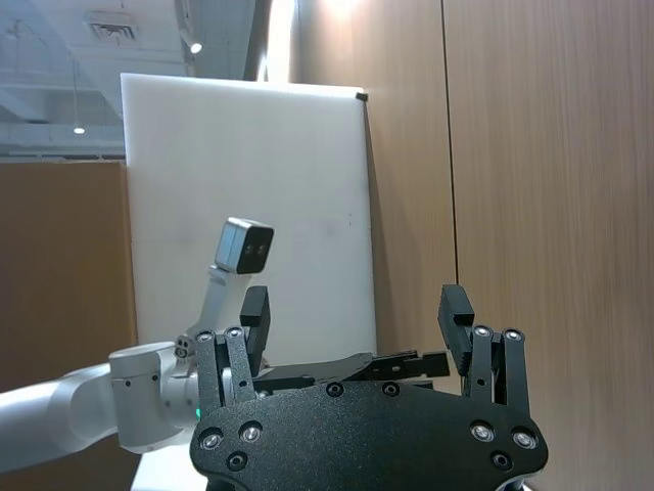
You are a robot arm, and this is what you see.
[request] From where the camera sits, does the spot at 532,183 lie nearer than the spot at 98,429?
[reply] no
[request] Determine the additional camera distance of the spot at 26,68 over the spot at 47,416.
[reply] 289.2 centimeters
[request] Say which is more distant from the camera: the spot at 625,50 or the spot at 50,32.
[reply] the spot at 50,32
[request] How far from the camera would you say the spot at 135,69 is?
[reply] 330.4 centimeters
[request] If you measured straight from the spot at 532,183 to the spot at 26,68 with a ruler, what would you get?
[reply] 409.4 centimeters
